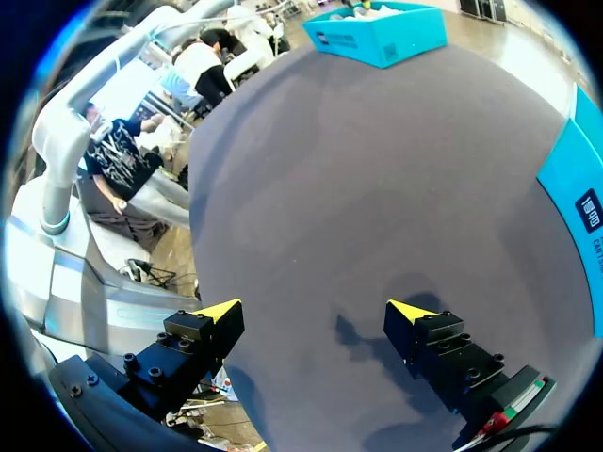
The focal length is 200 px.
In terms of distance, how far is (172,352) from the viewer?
0.049 m

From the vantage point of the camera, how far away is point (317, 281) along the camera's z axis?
0.267m

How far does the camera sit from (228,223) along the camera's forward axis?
38.4 centimetres

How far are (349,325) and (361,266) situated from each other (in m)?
0.079

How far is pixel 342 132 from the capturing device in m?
0.327

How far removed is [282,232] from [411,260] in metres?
0.199

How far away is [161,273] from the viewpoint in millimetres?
1911

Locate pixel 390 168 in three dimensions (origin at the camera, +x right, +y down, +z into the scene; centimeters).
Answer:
(11.2, -9.4, 26.8)

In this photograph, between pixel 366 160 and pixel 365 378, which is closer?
pixel 365 378

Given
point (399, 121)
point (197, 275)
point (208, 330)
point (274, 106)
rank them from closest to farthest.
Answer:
point (208, 330) → point (399, 121) → point (197, 275) → point (274, 106)

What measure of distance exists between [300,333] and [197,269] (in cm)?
29.2

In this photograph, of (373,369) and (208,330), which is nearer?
(208,330)

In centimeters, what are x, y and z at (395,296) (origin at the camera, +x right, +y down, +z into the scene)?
(9.8, 7.8, 21.7)

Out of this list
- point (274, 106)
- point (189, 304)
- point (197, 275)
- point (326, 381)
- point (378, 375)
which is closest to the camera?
point (378, 375)

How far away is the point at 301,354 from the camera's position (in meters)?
0.242

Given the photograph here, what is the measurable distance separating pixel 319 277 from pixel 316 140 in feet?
0.816

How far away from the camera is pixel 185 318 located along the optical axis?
2.68 inches

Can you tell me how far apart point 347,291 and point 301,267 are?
0.247 ft

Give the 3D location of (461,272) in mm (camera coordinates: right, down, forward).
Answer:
(177, 50, 188)

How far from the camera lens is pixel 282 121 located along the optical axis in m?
0.418

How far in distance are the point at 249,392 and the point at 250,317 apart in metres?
0.149

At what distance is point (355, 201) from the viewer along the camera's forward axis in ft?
0.910

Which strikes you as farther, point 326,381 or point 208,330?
point 326,381
